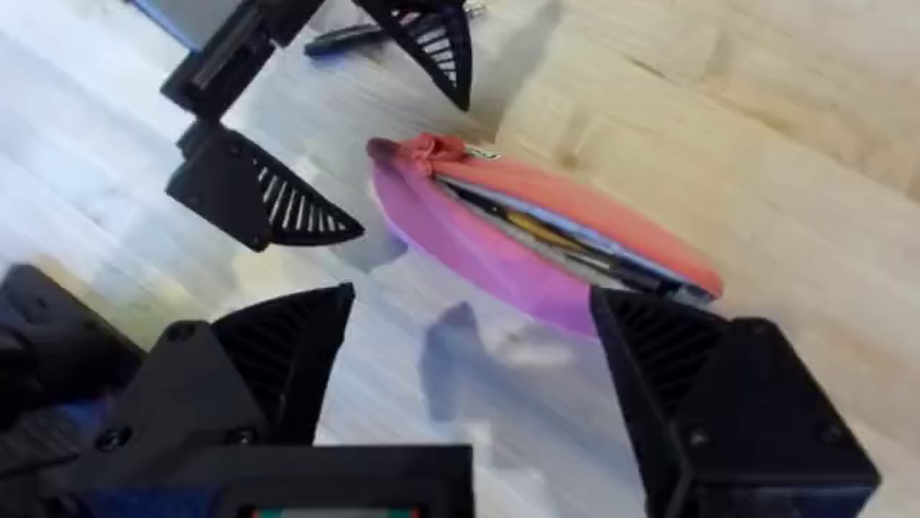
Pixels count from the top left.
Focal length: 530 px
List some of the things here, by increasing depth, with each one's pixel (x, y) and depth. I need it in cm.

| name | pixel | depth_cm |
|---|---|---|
| pink pencil case | [534, 239] | 29.3 |
| black pen | [344, 39] | 40.2 |

